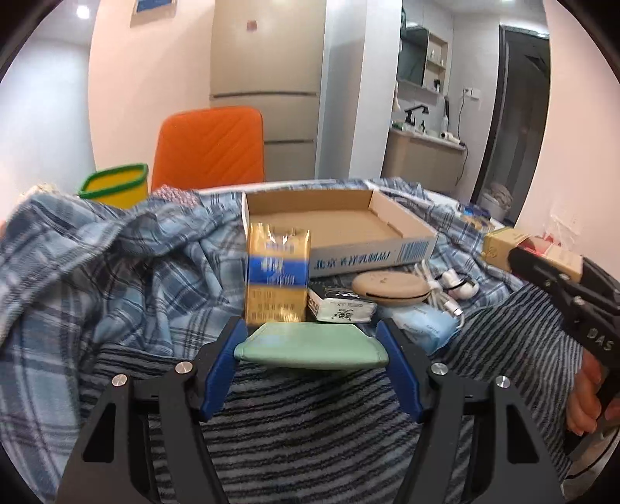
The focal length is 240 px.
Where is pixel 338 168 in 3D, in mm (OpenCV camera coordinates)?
(192, -584, 1449)

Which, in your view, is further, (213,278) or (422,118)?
(422,118)

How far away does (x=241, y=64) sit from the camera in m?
0.745

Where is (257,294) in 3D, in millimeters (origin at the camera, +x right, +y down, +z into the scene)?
(-43, 29, 193)

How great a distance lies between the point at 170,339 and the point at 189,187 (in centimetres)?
59.5

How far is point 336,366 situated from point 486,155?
221.1cm

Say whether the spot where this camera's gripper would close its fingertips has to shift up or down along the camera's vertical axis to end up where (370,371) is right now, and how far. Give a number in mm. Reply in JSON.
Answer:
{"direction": "down", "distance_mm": 37}

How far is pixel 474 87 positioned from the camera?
1.271 meters

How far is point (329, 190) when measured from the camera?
1.326ft

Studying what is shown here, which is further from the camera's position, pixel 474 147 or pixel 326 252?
pixel 474 147

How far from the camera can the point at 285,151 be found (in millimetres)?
1074

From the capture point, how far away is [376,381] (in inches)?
5.15

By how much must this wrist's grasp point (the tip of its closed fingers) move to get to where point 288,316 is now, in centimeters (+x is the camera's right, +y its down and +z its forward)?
(-1.7, 1.2, 5.8)

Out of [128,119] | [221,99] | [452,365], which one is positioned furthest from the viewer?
[128,119]

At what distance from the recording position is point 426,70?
1356 millimetres

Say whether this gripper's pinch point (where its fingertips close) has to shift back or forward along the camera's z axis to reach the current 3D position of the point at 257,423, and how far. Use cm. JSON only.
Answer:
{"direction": "back", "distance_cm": 1.9}

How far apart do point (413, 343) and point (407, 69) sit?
82.87 inches

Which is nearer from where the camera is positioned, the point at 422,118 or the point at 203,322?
the point at 203,322

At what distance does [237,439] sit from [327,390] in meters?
0.062

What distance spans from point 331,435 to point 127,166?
1.693 feet

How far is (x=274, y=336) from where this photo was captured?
122 mm

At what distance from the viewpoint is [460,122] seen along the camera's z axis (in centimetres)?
154.7

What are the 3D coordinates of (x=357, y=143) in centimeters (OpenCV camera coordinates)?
(27.9, -66.3, 123.9)

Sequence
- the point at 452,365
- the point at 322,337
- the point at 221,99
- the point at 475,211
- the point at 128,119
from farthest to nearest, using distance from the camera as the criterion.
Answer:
the point at 128,119 → the point at 221,99 → the point at 475,211 → the point at 452,365 → the point at 322,337

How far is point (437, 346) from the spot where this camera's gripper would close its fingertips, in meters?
0.111

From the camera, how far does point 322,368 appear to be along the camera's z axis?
94 mm

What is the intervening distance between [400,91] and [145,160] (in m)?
1.980
